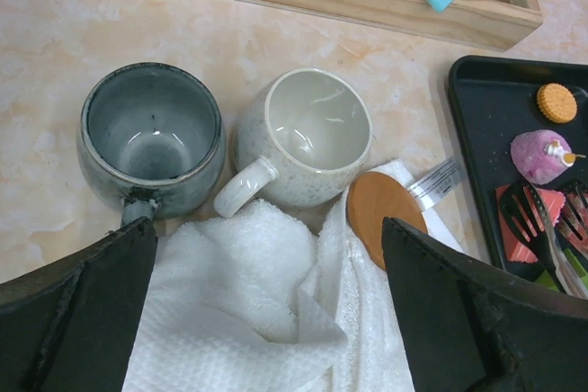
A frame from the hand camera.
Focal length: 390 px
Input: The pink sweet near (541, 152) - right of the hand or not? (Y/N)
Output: Y
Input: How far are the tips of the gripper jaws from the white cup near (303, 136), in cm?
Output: That's about 19.3 cm.
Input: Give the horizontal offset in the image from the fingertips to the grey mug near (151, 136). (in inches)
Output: About 3.6 in left, I think.
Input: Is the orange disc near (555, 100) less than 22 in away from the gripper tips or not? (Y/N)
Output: Y
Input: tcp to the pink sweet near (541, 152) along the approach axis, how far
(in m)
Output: Around 0.181 m forward.
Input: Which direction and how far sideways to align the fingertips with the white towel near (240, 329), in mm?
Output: 14 mm left to line up with the white towel near (240, 329).
